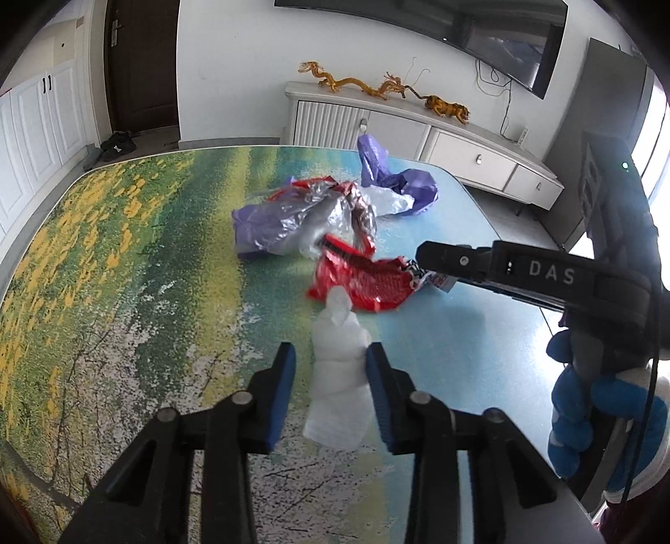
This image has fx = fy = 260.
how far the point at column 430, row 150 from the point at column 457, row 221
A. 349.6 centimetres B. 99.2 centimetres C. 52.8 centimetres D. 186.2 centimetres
B

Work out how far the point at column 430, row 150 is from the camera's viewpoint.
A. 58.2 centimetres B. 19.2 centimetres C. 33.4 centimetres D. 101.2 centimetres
D

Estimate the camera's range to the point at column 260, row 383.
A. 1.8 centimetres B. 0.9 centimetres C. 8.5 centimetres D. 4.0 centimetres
C

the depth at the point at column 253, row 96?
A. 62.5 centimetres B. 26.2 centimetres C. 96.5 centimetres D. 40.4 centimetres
C

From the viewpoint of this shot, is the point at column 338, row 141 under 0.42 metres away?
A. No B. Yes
A

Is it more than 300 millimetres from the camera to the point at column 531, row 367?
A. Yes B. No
B

